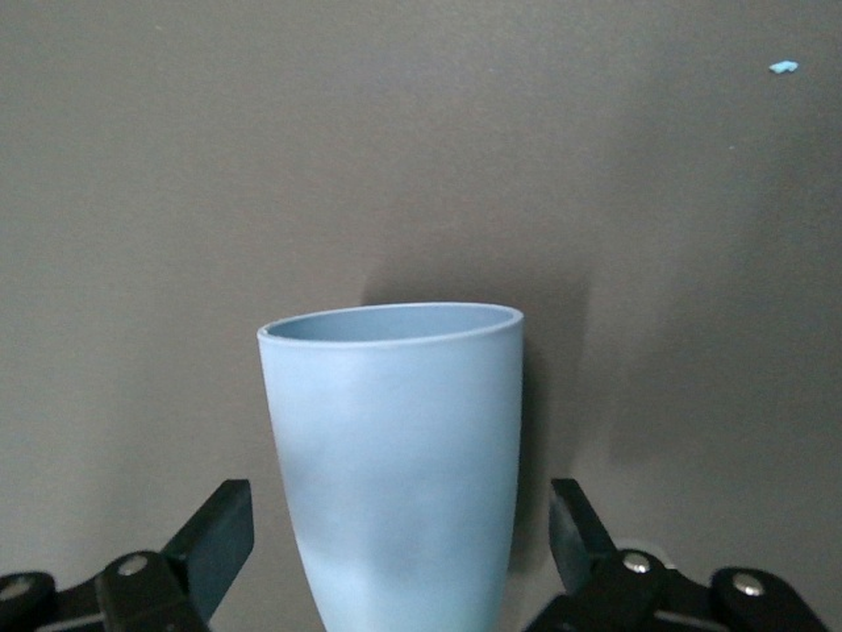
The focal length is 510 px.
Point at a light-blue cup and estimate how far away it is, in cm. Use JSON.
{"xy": [392, 398], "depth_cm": 13.1}
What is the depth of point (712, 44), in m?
0.170
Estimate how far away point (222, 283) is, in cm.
21.8
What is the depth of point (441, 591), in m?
0.146
